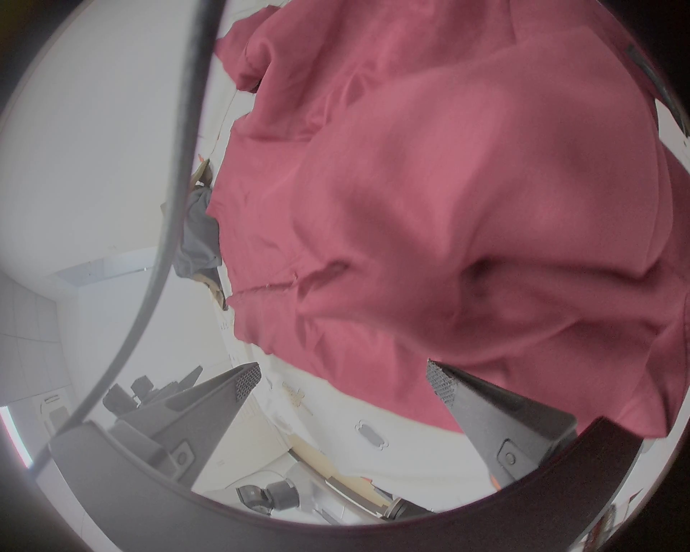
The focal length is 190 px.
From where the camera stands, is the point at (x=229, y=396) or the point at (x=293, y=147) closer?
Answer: the point at (x=229, y=396)
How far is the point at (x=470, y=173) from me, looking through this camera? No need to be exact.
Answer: approximately 7 cm
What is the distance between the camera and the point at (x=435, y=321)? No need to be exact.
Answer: approximately 9 cm
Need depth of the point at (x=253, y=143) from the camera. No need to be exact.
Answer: approximately 19 cm
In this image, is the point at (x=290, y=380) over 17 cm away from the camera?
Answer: yep
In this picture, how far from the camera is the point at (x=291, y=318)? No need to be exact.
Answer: approximately 18 cm
